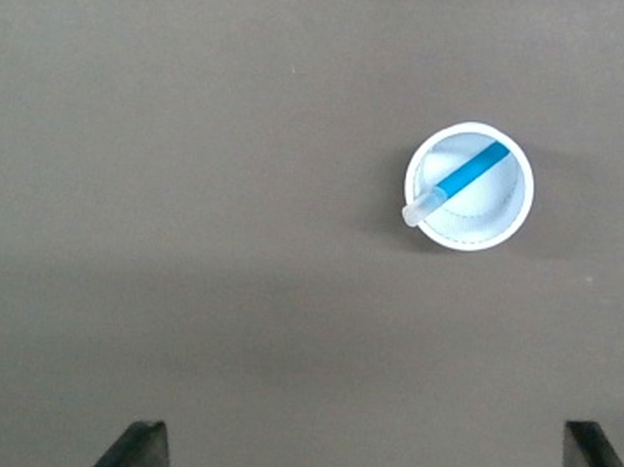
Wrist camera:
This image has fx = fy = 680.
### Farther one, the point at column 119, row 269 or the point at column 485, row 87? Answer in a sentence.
It's the point at column 119, row 269.

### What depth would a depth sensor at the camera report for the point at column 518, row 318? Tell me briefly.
Somewhere near 22.8 in.

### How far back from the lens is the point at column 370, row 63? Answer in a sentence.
It's about 22.1 in away.

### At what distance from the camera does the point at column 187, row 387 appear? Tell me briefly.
26.1 in from the camera.

